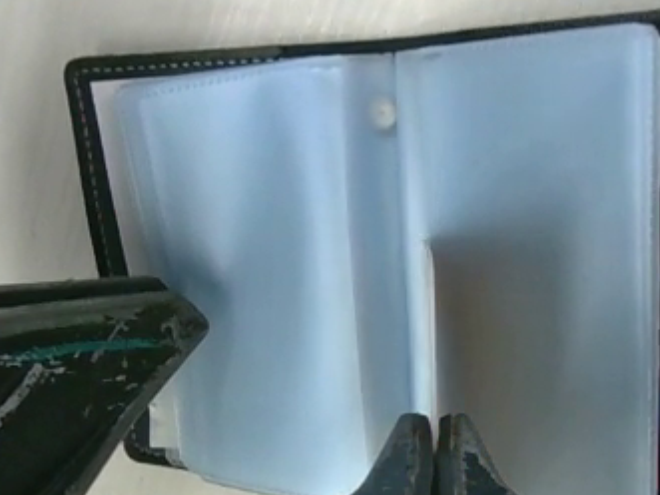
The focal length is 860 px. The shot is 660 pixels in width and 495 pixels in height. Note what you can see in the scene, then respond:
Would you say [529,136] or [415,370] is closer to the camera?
[529,136]

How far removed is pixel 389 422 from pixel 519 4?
8.9 centimetres

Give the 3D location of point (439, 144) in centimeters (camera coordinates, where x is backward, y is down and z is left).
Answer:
(-16.3, -1.9, -2.1)

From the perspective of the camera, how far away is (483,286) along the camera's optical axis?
6.31 inches

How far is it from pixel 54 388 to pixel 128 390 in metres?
0.02

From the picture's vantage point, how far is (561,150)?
0.15 m

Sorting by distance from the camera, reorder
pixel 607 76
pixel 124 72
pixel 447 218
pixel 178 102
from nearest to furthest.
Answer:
pixel 607 76, pixel 447 218, pixel 178 102, pixel 124 72

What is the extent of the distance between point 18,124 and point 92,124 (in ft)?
0.11

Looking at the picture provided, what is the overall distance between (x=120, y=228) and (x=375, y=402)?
3.23 inches

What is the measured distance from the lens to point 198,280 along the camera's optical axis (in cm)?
20.4

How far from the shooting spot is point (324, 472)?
18.7 cm

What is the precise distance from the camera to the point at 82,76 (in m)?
0.22

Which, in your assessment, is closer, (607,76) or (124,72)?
(607,76)

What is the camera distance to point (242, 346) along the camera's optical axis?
0.20 metres

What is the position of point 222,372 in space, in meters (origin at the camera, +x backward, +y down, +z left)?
(-0.203, 0.029, 0.024)

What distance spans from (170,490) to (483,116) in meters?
0.14

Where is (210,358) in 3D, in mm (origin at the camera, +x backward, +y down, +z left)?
(-206, 26, 27)

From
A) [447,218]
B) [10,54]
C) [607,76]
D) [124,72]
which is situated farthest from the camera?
[10,54]

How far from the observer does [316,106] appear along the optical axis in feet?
0.56

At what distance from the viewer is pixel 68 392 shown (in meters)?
0.18

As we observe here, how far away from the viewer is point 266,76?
0.17m
